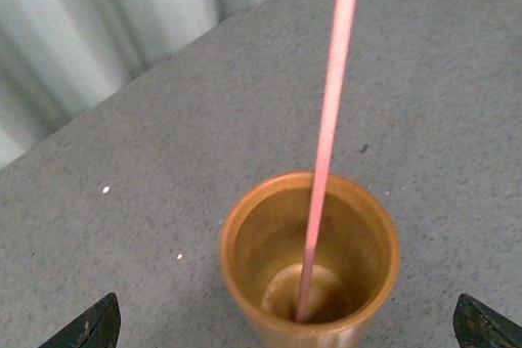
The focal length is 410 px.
vertical fingertip jog to the salmon-pink chopstick in wrist frame (millimetres): 44 up
TCP lateral offset to the salmon-pink chopstick (millimetres): 31 to the right
fingertip plane to the salmon-pink chopstick (millimetres): 102
